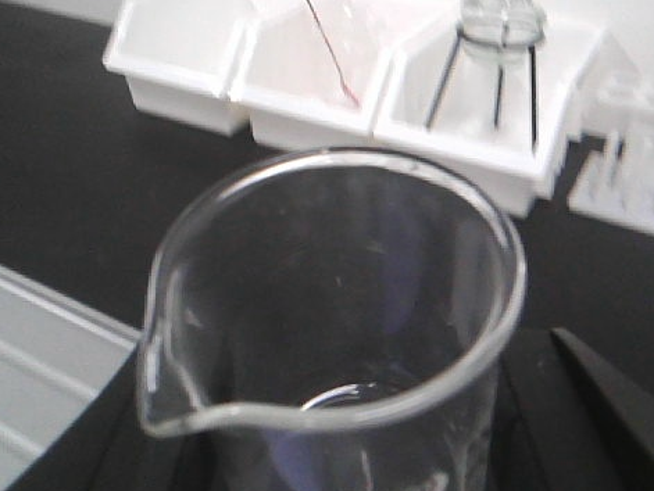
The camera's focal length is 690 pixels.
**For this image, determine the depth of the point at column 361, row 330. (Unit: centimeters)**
About 13.8 cm.

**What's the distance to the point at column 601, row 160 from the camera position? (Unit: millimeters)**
Maybe 661 mm.

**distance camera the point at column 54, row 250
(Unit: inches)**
Roughly 21.8 in from the viewpoint.

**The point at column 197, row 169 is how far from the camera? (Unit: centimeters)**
I'd estimate 66.4 cm.

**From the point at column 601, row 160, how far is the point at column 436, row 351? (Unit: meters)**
Looks like 0.594 m.

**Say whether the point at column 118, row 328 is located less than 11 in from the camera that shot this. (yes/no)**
no

